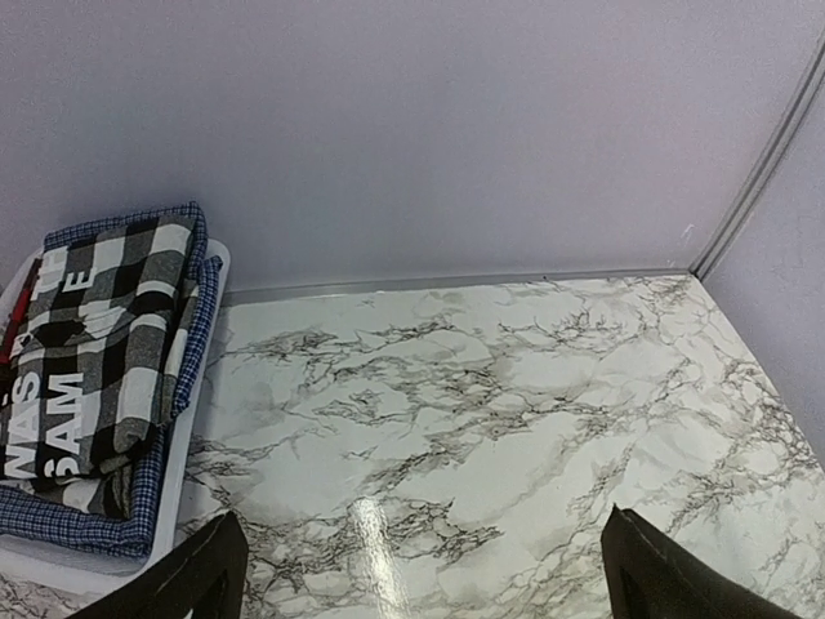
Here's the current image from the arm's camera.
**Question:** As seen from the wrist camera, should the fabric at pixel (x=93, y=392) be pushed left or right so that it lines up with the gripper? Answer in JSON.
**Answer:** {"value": "right"}

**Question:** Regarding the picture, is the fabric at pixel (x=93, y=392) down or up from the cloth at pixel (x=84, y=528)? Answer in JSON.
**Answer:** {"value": "up"}

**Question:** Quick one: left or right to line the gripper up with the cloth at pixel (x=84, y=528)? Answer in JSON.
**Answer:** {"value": "left"}

